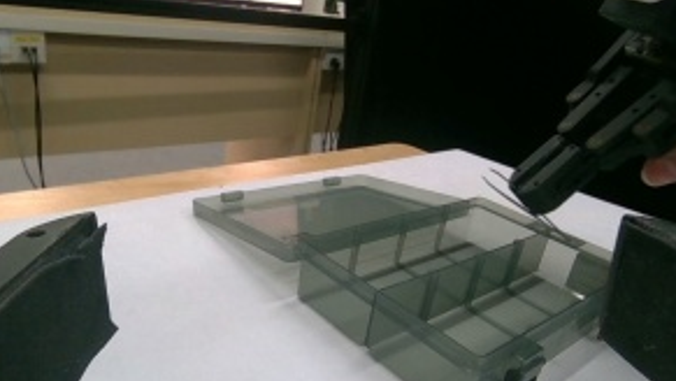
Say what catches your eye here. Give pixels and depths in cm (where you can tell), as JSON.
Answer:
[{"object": "box", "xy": [435, 293], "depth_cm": 30.8}, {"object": "metal strip", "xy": [537, 214]}, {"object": "wooden bench", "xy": [156, 73], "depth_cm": 147.9}]

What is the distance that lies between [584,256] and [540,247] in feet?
0.099

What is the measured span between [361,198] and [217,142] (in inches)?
50.35

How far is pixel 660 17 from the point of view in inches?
9.92

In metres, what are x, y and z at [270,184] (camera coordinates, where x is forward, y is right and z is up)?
(0.507, -0.069, 0.005)

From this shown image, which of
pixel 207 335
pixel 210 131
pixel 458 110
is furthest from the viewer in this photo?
pixel 210 131

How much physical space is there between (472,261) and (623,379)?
10.6 cm

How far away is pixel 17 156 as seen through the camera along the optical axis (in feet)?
4.439

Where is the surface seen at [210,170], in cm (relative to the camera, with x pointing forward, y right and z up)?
(56.1, -14.5, 2.2)

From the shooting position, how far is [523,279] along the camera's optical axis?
15.28 inches

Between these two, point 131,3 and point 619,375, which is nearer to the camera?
point 619,375

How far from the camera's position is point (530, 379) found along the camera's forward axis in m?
0.253

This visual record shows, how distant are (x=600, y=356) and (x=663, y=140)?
0.135 metres

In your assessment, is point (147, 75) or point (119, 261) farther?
point (147, 75)

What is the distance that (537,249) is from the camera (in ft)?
1.272

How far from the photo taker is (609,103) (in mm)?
287

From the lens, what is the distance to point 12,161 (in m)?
1.366

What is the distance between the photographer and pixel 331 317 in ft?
0.987
